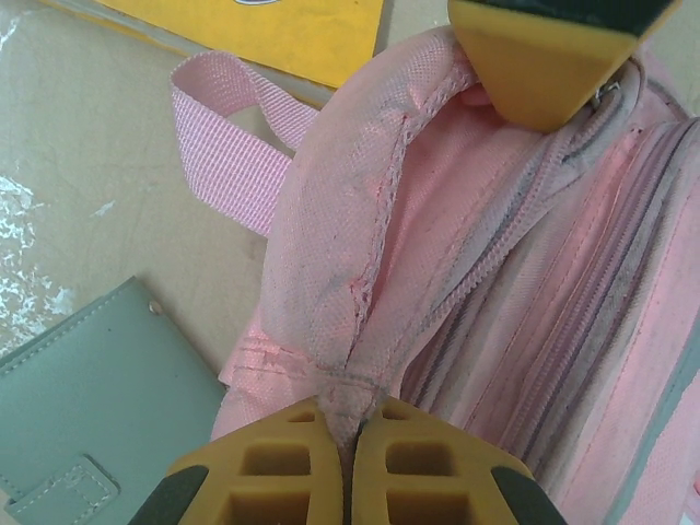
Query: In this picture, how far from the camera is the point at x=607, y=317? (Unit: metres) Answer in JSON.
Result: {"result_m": 0.131}
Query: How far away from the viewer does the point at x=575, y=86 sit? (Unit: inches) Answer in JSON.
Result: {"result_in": 3.3}
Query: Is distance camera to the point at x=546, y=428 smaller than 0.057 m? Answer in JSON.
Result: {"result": false}
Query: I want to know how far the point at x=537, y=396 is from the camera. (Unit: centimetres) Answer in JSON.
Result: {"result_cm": 12.6}
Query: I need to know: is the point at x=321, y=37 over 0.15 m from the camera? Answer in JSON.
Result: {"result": true}
